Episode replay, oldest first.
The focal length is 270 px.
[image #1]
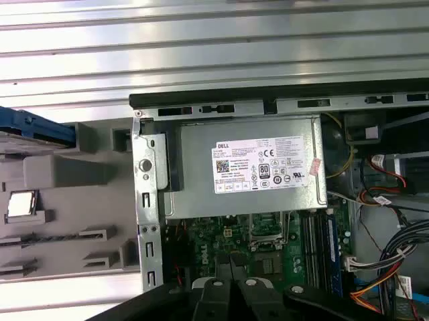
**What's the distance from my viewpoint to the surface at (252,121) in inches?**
8.7

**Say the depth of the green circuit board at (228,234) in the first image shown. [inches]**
13.7

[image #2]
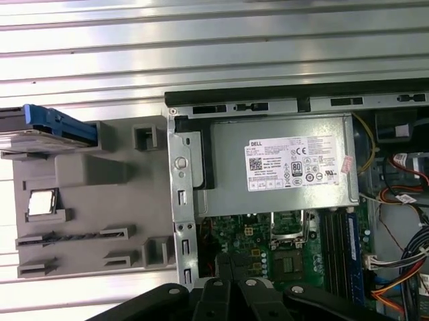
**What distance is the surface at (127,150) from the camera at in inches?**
14.5

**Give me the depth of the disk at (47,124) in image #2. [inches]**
9.0

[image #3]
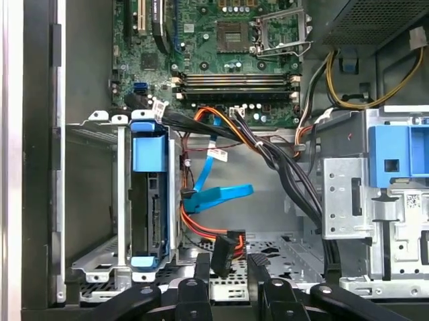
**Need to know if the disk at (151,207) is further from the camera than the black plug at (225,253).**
yes

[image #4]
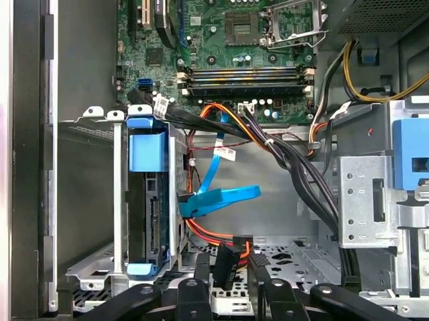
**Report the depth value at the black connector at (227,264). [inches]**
6.2

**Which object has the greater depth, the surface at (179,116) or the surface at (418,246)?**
surface at (179,116)

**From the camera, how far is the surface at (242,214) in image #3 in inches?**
14.1

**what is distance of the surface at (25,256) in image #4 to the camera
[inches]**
6.8

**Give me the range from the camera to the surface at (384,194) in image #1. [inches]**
12.0

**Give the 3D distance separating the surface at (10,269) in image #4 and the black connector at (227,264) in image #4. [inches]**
5.6

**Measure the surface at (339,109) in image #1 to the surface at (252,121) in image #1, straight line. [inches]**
2.8

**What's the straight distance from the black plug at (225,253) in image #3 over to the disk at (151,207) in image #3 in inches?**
2.7

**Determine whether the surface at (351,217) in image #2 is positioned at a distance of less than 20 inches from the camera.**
yes

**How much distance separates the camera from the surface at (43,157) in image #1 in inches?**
9.0

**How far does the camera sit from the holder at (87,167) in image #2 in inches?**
9.2

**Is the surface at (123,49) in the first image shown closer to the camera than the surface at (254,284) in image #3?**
no

